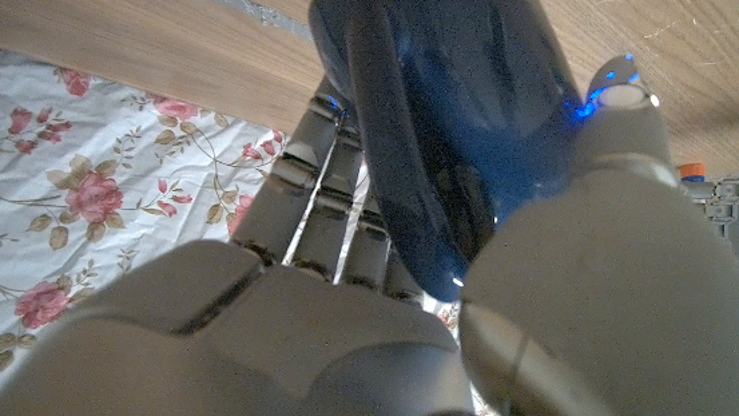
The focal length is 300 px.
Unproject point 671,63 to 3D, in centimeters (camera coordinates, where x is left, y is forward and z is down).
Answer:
(-26.6, 24.0, -11.7)

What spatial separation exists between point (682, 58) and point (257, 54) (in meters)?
0.394

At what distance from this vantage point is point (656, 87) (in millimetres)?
271

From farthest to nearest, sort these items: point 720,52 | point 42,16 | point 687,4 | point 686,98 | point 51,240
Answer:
point 51,240 > point 42,16 > point 686,98 > point 720,52 > point 687,4

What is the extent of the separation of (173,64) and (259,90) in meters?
0.091

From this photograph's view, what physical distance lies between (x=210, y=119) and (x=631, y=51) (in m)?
0.520

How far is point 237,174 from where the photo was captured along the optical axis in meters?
0.488

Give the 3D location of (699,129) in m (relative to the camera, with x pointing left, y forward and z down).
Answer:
(-0.395, 0.322, -0.087)

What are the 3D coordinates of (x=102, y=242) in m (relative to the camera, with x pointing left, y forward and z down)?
(0.338, 0.417, 0.042)

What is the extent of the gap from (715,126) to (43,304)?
81.0 centimetres

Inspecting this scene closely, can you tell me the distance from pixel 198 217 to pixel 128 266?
0.317 feet

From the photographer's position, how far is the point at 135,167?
440 millimetres

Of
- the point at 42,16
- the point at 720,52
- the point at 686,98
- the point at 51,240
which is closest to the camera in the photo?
the point at 720,52

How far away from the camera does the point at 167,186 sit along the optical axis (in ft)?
1.477

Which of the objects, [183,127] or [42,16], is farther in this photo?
[183,127]

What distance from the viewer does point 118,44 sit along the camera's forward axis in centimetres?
34.9

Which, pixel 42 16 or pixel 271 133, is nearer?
pixel 42 16

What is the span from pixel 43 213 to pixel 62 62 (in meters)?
0.169

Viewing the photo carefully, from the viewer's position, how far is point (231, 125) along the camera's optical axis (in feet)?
1.618

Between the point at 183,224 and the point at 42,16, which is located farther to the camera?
the point at 183,224

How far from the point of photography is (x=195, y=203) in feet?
1.523

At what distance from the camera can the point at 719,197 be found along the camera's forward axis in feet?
0.950

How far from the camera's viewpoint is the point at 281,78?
360 millimetres
